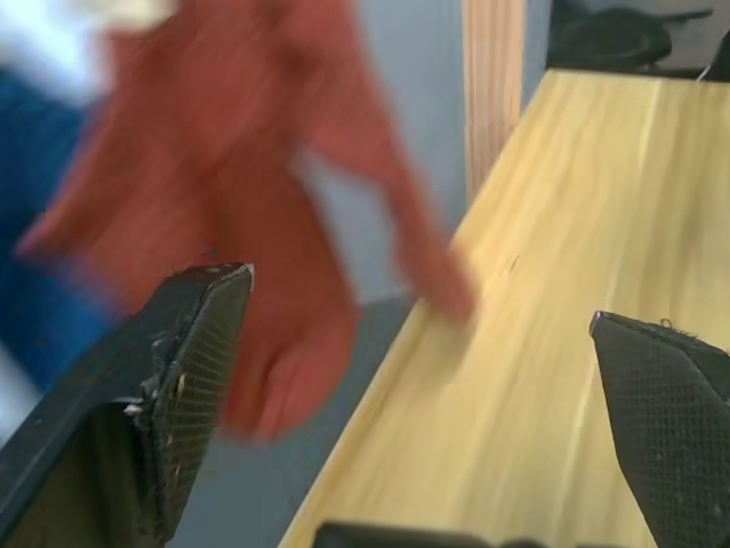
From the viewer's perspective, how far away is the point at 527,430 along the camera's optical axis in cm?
25.2

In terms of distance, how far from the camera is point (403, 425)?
273mm

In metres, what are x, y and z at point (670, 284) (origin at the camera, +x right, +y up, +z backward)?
(0.171, -0.006, -0.287)

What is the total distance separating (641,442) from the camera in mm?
84

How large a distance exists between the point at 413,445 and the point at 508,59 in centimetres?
35.3

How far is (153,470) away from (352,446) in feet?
0.72

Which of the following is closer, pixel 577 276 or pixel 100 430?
pixel 100 430

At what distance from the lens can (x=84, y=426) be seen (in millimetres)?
58

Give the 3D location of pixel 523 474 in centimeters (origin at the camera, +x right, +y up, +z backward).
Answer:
(7.2, -9.2, -23.7)

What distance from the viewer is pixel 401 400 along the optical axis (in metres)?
0.28

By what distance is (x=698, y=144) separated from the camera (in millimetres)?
353

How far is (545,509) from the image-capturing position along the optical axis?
0.734 ft

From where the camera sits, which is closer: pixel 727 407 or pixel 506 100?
pixel 727 407

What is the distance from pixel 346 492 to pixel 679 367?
210mm

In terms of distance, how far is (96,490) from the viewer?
6.1 centimetres

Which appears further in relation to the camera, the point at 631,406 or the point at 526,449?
the point at 526,449

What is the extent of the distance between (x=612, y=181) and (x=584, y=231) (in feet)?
0.17

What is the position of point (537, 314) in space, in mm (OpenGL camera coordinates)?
(98, -23, -296)

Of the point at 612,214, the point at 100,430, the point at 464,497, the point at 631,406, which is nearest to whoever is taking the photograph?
the point at 100,430

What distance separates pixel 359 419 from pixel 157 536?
0.22 m

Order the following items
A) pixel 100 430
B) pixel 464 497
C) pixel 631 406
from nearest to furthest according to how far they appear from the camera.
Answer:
pixel 100 430 < pixel 631 406 < pixel 464 497

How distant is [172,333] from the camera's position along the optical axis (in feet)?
0.23

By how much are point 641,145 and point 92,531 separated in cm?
40.3
